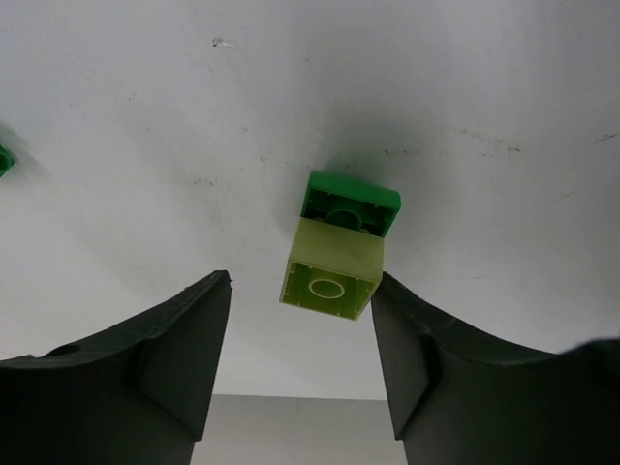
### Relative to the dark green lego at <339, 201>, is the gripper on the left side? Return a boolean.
true

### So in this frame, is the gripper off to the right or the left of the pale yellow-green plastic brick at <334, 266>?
left

